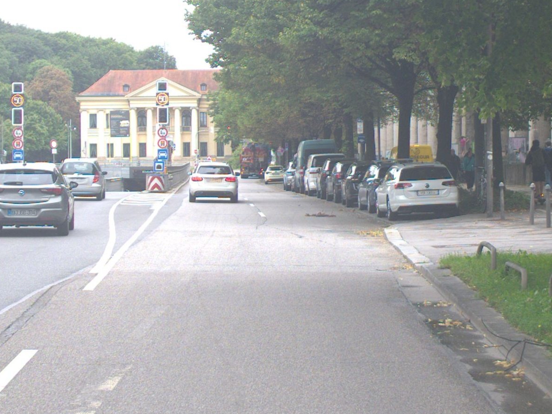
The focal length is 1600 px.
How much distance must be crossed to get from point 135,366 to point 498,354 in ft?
9.62

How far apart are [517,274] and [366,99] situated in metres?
53.6

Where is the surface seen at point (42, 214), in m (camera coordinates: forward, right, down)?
(30.90, -4.51, 0.14)

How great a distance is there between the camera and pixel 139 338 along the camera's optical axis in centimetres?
1373

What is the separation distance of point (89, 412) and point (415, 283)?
1077 centimetres

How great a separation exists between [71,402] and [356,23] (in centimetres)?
2794

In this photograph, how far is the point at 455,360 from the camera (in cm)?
1267

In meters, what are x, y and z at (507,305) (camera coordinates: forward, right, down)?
(15.60, 2.24, 0.95)

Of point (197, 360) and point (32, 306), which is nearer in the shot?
point (197, 360)

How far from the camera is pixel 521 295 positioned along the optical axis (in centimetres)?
1588

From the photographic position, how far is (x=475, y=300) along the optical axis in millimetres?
16847

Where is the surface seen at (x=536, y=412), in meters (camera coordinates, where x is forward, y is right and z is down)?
(10.17, 1.64, 1.29)

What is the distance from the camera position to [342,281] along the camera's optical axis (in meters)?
20.2

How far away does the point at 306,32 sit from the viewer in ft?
123

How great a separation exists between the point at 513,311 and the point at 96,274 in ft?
25.2

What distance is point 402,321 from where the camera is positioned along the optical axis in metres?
15.6

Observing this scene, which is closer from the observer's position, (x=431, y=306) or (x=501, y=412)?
(x=501, y=412)

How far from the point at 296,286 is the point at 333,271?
296 cm

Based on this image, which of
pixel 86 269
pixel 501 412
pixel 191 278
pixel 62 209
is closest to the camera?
pixel 501 412

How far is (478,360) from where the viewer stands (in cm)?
1266

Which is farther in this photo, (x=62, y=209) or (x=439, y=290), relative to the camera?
(x=62, y=209)

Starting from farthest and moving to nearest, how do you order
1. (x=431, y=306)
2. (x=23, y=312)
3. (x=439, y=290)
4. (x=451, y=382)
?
1. (x=439, y=290)
2. (x=431, y=306)
3. (x=23, y=312)
4. (x=451, y=382)

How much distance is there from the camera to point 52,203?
30775mm
